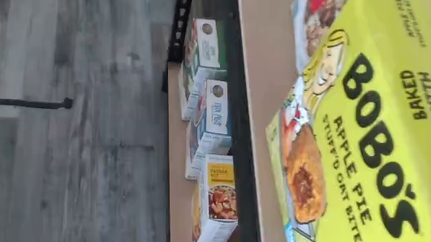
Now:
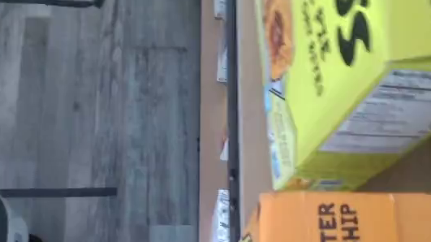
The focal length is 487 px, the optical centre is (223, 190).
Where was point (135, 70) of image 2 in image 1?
[103, 168]
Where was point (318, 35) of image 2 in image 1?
[357, 203]
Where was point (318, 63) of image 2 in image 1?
[357, 225]
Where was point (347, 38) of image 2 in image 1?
[392, 216]
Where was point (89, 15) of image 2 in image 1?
[58, 116]
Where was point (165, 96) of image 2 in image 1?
[134, 192]
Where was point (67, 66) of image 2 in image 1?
[36, 164]
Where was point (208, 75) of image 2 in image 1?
[176, 173]
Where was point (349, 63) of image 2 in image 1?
[395, 236]
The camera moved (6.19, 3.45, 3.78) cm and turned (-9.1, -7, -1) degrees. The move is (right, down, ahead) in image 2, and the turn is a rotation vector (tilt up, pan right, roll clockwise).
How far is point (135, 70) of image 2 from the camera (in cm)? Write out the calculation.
Same point in image 1: (103, 168)
Lens distortion: small
Corrected for the turn = (103, 168) rotated by (9.1, 7, 1) degrees = (164, 89)
Parallax in x = 164 − 135 = 29 px
Pixels from centre = 164 − 223 = -59 px
Depth = (focal length × move right − pixels from centre × move ahead) / parallax = (487 × 6.19 − (-59) × 3.78) / 29 = (3014.53 − (-223.02)) / 29 = 3237.55 / 29 = 111.6 cm
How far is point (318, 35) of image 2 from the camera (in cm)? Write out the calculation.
Same point in image 1: (357, 203)
Lens distortion: small
Corrected for the turn = (357, 203) rotated by (9.1, 7, 1) degrees = (426, 127)
Parallax in x = 426 − 318 = 108 px
Pixels from centre = 426 − 223 = 203 px
Depth = (focal length × move right − pixels from centre × move ahead) / parallax = (487 × 6.19 − 203 × 3.78) / 108 = (3014.53 − 767.34) / 108 = 2247.19 / 108 = 20.8 cm
